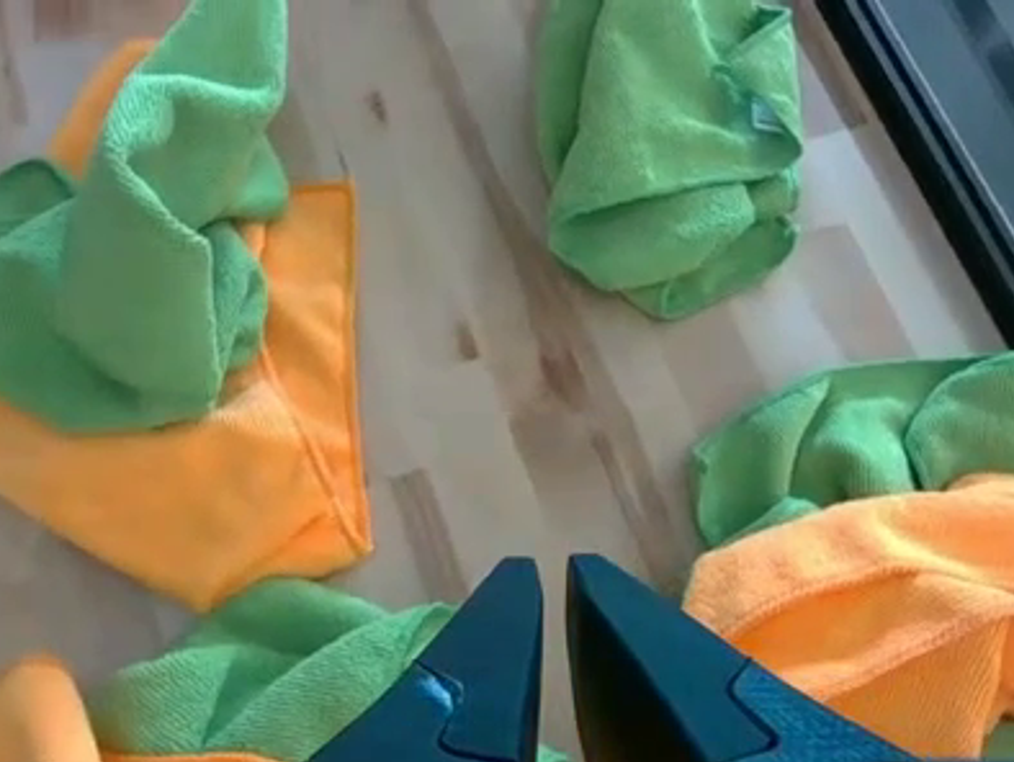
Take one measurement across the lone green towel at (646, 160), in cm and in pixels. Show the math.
True size ≈ 13.2 cm
Opposite edges: (541, 160), (799, 160)
Apparent size = 799 - 541 = 258 px
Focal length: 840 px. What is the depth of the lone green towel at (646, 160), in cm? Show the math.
Distance = focal length · true size / apparent size = 840 · 13.2 / 258 = 43.0 cm
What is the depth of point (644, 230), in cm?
39.9
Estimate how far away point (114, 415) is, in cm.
34.3
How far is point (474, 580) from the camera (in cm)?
37.7
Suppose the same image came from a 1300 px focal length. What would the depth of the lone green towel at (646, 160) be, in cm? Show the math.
Distance = focal length · true size / apparent size = 1300 · 13.2 / 258 = 66.5 cm
